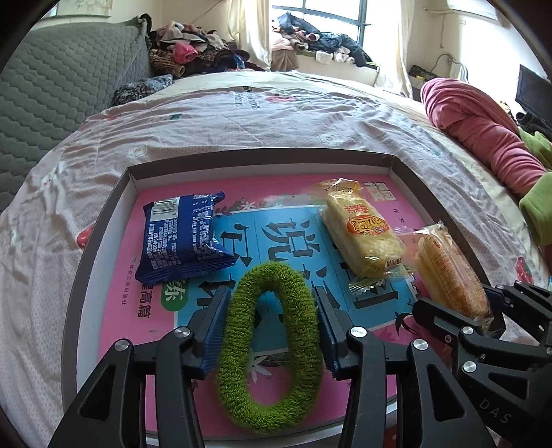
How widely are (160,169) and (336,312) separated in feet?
0.651

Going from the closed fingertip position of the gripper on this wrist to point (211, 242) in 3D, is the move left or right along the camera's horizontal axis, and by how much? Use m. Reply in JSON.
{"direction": "left", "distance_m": 0.040}

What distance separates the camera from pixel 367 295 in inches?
5.22

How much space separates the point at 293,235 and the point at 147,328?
124 millimetres

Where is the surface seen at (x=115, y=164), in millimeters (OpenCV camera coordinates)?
(-220, -101, 225)

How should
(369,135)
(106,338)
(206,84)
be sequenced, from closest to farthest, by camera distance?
(106,338) < (369,135) < (206,84)

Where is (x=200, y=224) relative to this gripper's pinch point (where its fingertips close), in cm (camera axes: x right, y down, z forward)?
(-4.8, -4.2, 0.5)

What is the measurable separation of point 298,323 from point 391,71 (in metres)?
2.931

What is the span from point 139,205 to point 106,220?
0.144 feet

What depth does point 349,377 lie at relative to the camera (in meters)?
0.062

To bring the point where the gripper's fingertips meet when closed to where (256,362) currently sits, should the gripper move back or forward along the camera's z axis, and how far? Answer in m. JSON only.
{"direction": "back", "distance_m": 0.027}

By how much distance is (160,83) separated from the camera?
75.8 centimetres

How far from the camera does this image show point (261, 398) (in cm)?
9.0

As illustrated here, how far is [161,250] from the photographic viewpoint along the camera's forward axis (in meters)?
0.123

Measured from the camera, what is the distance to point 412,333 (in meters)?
0.112

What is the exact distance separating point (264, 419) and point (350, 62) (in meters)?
2.922

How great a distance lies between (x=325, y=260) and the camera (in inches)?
5.92

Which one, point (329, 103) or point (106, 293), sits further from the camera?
point (329, 103)

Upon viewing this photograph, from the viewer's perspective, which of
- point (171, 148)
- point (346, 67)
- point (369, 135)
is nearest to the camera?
point (171, 148)

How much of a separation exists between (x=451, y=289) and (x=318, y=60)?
2677 millimetres

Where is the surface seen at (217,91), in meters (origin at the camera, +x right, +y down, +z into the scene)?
(-0.154, -0.404, 0.480)

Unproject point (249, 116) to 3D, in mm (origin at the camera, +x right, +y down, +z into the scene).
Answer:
(-39, -199, 313)

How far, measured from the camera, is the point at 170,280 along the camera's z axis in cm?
13.2

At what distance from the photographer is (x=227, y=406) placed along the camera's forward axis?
71 mm

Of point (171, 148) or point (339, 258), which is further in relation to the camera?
point (171, 148)

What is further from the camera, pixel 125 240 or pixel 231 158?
pixel 231 158

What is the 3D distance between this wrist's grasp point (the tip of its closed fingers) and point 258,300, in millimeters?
10
